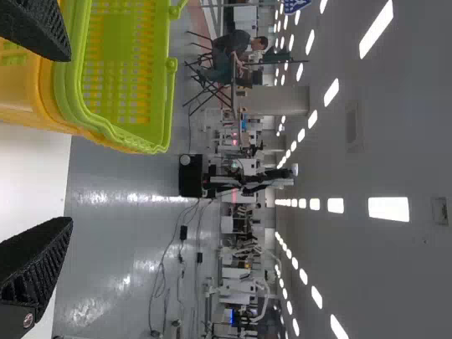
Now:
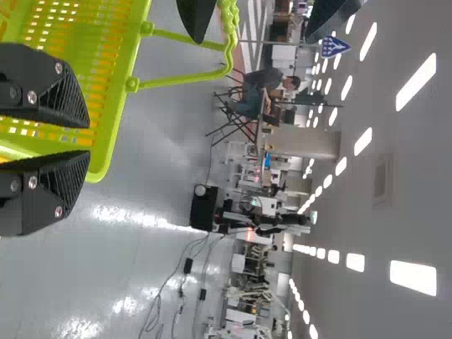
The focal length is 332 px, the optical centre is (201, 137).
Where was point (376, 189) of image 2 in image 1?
[348, 136]
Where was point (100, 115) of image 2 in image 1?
[149, 93]
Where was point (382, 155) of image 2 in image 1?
[351, 102]
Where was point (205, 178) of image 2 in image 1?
[187, 148]
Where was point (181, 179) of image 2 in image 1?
[166, 152]
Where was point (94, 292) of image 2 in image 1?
[104, 269]
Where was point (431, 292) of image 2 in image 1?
[405, 219]
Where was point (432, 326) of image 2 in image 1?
[407, 248]
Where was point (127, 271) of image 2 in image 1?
[131, 245]
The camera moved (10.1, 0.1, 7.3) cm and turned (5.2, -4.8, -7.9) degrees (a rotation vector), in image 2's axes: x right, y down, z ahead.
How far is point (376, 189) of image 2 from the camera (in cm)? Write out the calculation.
Match in image 1: (348, 136)
Lens distortion: small
Corrected for the turn = (348, 136) rotated by (-5.2, 4.8, 7.9) degrees = (380, 190)
Disparity in x = 380 - 376 = 4 px, too small to triangulate
Depth: about 530.2 cm
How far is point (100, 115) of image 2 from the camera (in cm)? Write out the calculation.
Match in image 1: (149, 93)
Lens distortion: small
Corrected for the turn = (149, 93) rotated by (-5.2, 4.8, 7.9) degrees = (182, 119)
Disparity in x = 182 - 100 = 82 px
Pixels from centre = 182 - 201 = -19 px
Depth = (focal length * move right - pixels from centre * move ahead) / disparity = (332 * 10.1 - (-19) * 7.3) / 82 = (3353.2 - (-138.7)) / 82 = 3491.9 / 82 = 42.6 cm
